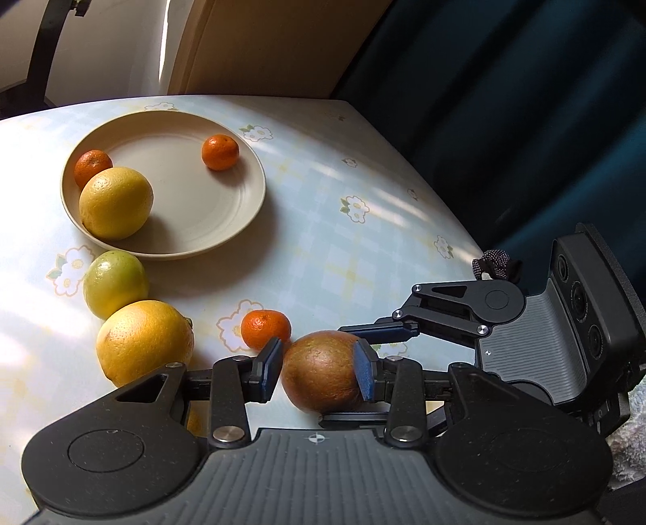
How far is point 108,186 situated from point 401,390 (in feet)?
0.683

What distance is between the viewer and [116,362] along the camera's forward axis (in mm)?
127

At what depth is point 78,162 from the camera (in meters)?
0.183

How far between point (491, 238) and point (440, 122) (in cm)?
25.1

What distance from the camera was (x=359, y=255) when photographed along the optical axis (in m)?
0.322

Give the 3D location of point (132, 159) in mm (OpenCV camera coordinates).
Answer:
(-185, -114, 244)

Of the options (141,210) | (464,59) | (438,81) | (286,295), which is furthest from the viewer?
(438,81)

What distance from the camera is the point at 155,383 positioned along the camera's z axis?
83 millimetres

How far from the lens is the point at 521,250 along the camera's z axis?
46.9 centimetres

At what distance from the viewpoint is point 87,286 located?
147mm

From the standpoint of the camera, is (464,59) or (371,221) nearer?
(371,221)

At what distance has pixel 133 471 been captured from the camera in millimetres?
43

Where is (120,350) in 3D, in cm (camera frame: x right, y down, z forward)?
(-10.2, 3.9, 12.8)

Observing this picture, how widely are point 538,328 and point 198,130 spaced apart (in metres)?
0.362

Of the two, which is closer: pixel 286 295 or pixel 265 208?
pixel 286 295

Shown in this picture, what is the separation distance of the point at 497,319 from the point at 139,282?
234mm

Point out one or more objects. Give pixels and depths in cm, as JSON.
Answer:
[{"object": "mandarin", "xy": [266, 328], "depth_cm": 19.5}, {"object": "wrinkled brown apple", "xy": [323, 373], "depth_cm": 15.2}, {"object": "large yellow citrus", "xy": [143, 341], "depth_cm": 13.5}, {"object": "beige plate", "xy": [226, 225], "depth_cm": 25.4}, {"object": "yellow lemon", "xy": [115, 201], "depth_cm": 16.8}, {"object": "green-yellow citrus", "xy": [115, 282], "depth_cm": 15.2}]

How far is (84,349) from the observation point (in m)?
0.155
